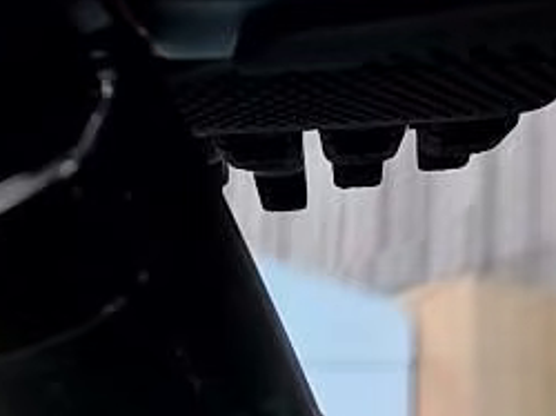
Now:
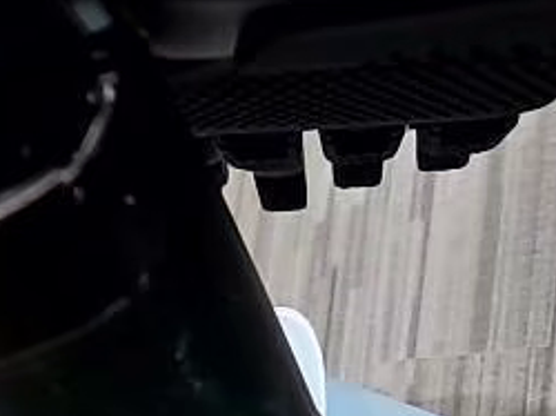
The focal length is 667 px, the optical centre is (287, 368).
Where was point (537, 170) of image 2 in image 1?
hidden
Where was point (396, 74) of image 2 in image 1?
on the gripper
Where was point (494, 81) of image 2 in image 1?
on the gripper
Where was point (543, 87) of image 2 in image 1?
on the gripper
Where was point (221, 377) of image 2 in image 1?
on the gripper
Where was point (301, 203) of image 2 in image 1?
on the gripper
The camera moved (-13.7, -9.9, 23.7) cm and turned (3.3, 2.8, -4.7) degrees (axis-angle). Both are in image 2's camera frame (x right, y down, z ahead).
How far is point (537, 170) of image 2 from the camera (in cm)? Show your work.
Match in image 1: hidden, so can't triangulate
Depth by eye ≈ 91.3 cm
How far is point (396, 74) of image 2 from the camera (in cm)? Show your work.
Match in image 1: it moves with the camera, so can't triangulate
Depth by eye ≈ 5.9 cm
